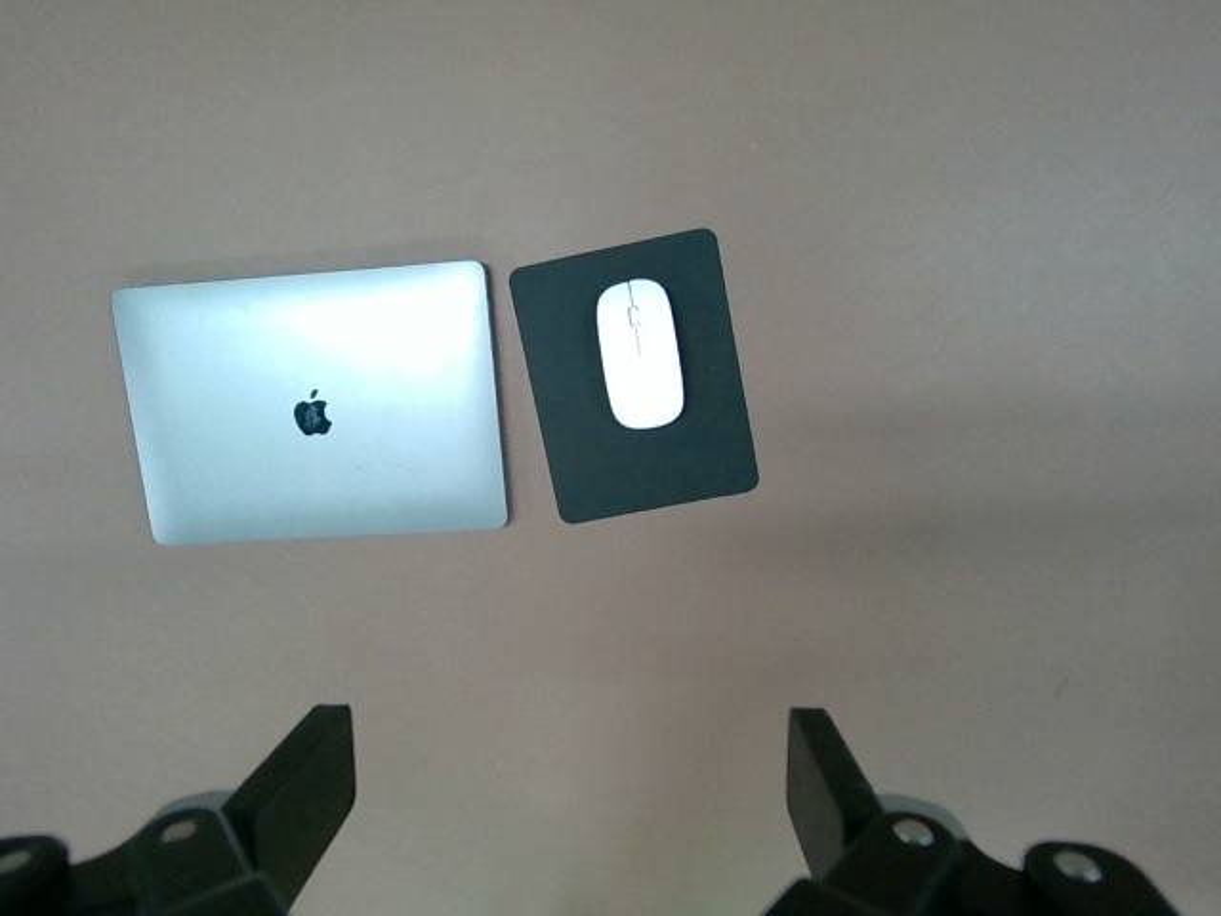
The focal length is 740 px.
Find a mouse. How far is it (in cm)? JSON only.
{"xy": [641, 352], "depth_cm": 56.0}
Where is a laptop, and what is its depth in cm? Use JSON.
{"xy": [306, 403], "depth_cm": 59.2}
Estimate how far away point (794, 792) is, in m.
0.14
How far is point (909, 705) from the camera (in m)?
0.62
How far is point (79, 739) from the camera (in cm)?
65.7
